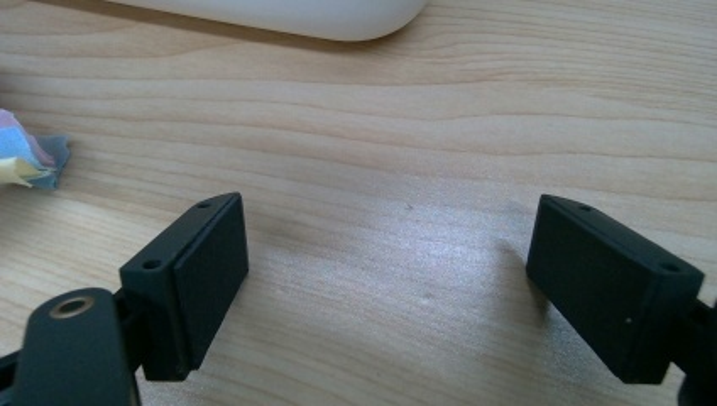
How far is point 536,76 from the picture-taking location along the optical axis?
136 millimetres

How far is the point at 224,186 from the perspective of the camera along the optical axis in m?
0.113

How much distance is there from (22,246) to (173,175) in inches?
1.74

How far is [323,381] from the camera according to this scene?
8.8 cm

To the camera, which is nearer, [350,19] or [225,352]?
[225,352]

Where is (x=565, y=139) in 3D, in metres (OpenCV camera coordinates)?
(0.069, -0.021, 0.122)

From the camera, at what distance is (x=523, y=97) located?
0.131m

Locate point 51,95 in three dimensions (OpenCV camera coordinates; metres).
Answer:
(-0.109, -0.038, 0.130)

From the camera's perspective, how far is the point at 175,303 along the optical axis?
0.061m

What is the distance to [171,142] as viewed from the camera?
0.395ft

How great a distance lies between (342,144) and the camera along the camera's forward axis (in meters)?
0.120

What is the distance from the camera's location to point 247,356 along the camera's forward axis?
0.297ft

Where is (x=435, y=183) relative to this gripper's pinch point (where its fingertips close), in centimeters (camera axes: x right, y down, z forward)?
(1.5, -1.2, 0.1)

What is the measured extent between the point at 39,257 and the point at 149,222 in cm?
3.0

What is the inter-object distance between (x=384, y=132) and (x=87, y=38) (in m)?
0.125

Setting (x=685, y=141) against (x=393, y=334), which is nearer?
(x=393, y=334)

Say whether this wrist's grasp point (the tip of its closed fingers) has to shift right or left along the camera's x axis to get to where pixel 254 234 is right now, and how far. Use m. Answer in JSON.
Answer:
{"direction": "left", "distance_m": 0.039}

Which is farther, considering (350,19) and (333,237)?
(350,19)

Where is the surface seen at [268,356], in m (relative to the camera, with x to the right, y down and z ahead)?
(-0.022, 0.038, 0.091)

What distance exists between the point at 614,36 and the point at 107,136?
0.637 ft

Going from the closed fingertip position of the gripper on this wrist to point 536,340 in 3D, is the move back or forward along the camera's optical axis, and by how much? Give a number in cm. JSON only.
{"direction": "back", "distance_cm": 2.0}

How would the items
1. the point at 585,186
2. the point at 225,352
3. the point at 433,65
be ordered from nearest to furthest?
the point at 225,352, the point at 585,186, the point at 433,65

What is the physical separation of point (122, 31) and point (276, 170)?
0.312 feet

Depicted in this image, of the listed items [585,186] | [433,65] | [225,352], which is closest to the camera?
[225,352]

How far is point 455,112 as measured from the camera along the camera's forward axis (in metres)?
0.127

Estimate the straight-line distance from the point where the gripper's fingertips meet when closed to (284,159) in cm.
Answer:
3.8

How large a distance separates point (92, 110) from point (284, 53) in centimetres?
7.0
